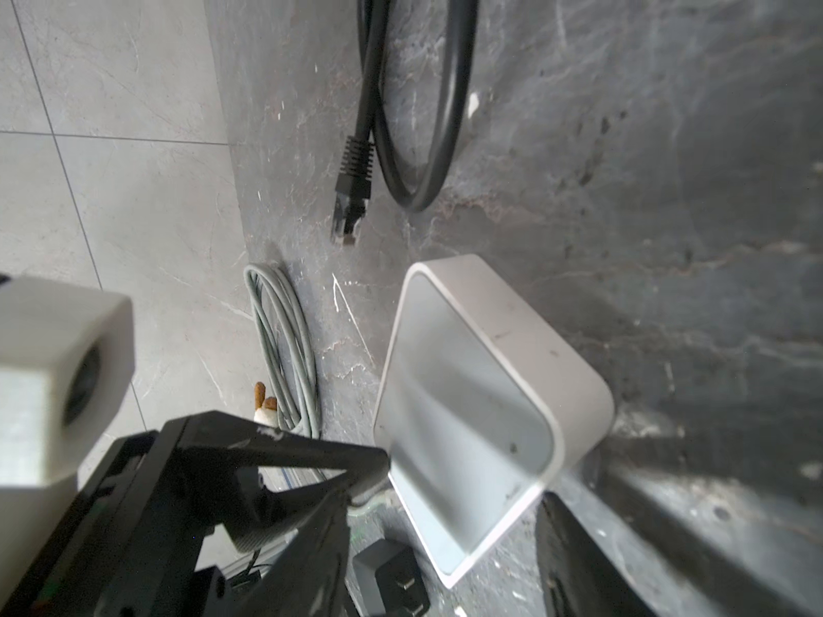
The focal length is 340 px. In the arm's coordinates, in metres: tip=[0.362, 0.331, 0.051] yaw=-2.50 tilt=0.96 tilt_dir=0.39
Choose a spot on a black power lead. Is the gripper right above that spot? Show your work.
Black power lead: at (348, 206)
Where the gripper would land: (478, 483)
Error right in the image ≈ -0.083 m
Error up in the image ≈ 0.074 m
Image right, in the arm's axes = (cos(yaw), sin(yaw)) = (cos(-2.50), sin(-2.50)) = (-0.801, -0.598)
Image up, in the arm's axes = (-sin(yaw), cos(yaw)) = (0.598, -0.801)
Move = error right * image right + error up * image up = -0.083 * (-0.801, -0.598) + 0.074 * (0.598, -0.801) = (0.111, -0.010) m
Target = tip + move = (0.362, 0.331) + (0.111, -0.010) = (0.473, 0.321) m
Distance to move = sqrt(0.111^2 + (-0.010)^2) = 0.111 m
Lined up (within 0.02 m)? 0.111 >= 0.02, so no
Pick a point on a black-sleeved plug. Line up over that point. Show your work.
Black-sleeved plug: at (355, 165)
Where the gripper would land: (478, 483)
Error right in the image ≈ -0.079 m
Error up in the image ≈ 0.089 m
Image right, in the arm's axes = (cos(yaw), sin(yaw)) = (cos(-2.50), sin(-2.50)) = (-0.801, -0.598)
Image up, in the arm's axes = (-sin(yaw), cos(yaw)) = (0.598, -0.801)
Move = error right * image right + error up * image up = -0.079 * (-0.801, -0.598) + 0.089 * (0.598, -0.801) = (0.117, -0.024) m
Target = tip + move = (0.362, 0.331) + (0.117, -0.024) = (0.479, 0.307) m
Distance to move = sqrt(0.117^2 + (-0.024)^2) = 0.119 m
Already lined up (within 0.02 m)? 0.119 >= 0.02, so no
